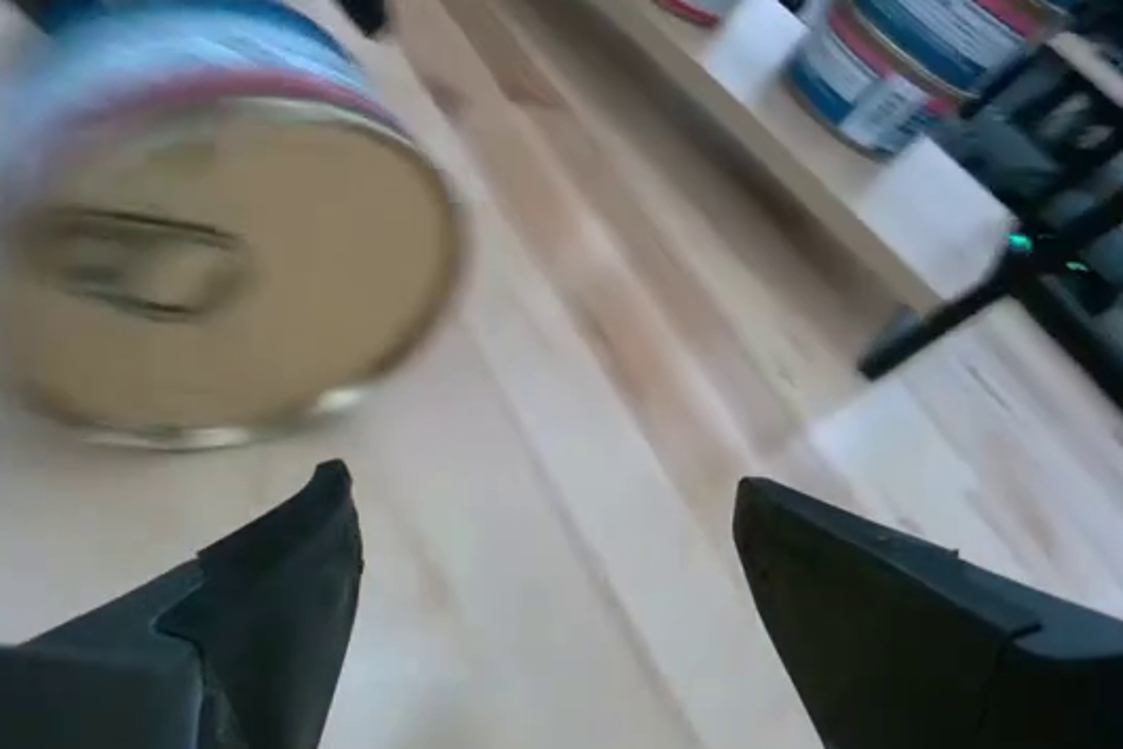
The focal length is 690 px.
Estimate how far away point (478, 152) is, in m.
0.27
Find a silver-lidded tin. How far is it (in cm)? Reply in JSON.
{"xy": [229, 233], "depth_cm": 11.6}
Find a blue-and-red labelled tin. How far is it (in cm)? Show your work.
Pixel: (868, 93)
Opposite edges: (804, 42), (924, 132)
Size in pixels = √((924 - 804)² + (132 - 42)²) = 150 px
Physical size ≈ 7.3 cm
Distance from the camera = focal length · physical size / size in pixels = 690 · 7.3 / 150 = 33.6 cm
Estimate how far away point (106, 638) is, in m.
0.06
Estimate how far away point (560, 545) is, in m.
0.18
